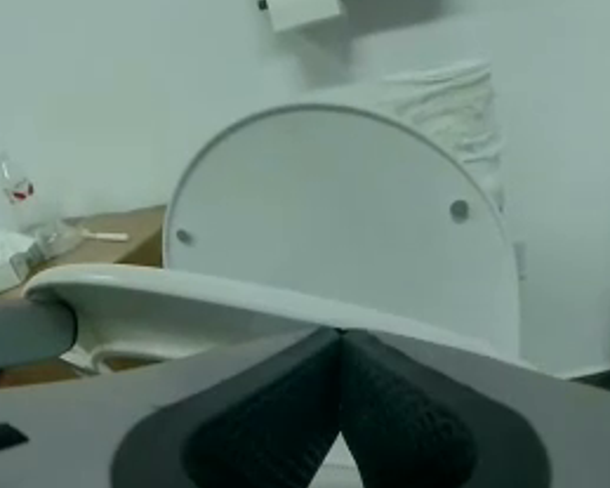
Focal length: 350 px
Question: Find the depth of the spot at pixel x=448, y=24. Round it.
Answer: 0.43 m

Question: How far does the camera sit from the spot at pixel x=312, y=241? Round it.
Answer: 0.33 m

Question: What is the direct line distance between the spot at pixel x=36, y=64 and the spot at pixel x=55, y=175? Round it.
Answer: 0.27 m

Question: From the camera, how far is the spot at pixel x=36, y=64? Round it.
Answer: 0.66 m

Question: I'd like the distance from the camera to the spot at pixel x=542, y=210. Round it.
Answer: 0.54 m

Question: Is the spot at pixel x=55, y=175 or the spot at pixel x=507, y=111 the nearer one?
Answer: the spot at pixel x=507, y=111

